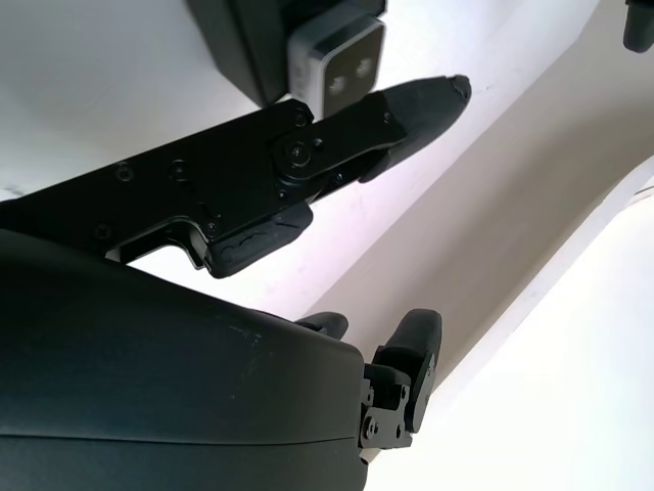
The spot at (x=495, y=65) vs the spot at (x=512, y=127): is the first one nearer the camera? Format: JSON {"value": true}
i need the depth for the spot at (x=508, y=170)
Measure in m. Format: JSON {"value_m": 1.160}
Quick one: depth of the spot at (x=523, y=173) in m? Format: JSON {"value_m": 1.166}
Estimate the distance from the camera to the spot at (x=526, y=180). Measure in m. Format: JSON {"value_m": 1.166}
